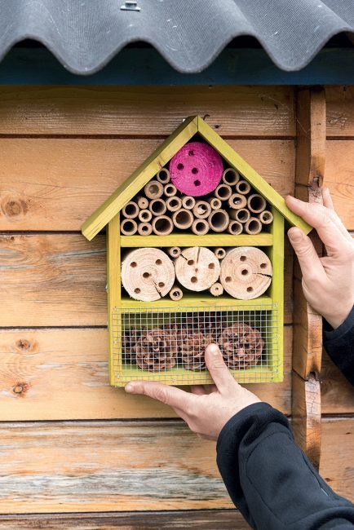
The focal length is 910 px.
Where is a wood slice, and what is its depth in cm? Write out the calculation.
Location: (245, 272)
Endpoints: (240, 299), (252, 247)
Size in the image = sqrt((252 - 240)^2 + (299 - 247)^2) = 53 px
Actual size ≈ 6.4 cm
Depth = focal length * actual size / size in the image = 910 * 6.4 / 53 = 109.9 cm
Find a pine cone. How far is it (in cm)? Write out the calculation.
Location: (241, 346)
Endpoints: (241, 324), (241, 368)
Size in the image = 368 - 324 = 44 px
Actual size ≈ 5.3 cm
Depth = focal length * actual size / size in the image = 910 * 5.3 / 44 = 109.6 cm
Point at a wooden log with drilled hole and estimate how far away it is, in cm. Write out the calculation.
Location: (148, 274)
Endpoints: (127, 253), (167, 293)
Size in the image = sqrt((167 - 127)^2 + (293 - 253)^2) = 57 px
Actual size ≈ 6.6 cm
Depth = focal length * actual size / size in the image = 910 * 6.6 / 57 = 105.4 cm
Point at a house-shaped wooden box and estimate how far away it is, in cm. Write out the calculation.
Location: (197, 312)
Endpoints: (185, 121), (200, 383)
Size in the image = sqrt((200 - 185)^2 + (383 - 121)^2) = 262 px
Actual size ≈ 31.5 cm
Depth = focal length * actual size / size in the image = 910 * 31.5 / 262 = 109.4 cm
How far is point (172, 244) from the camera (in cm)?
106.0
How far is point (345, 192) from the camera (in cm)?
116.1
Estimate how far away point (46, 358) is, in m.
1.155
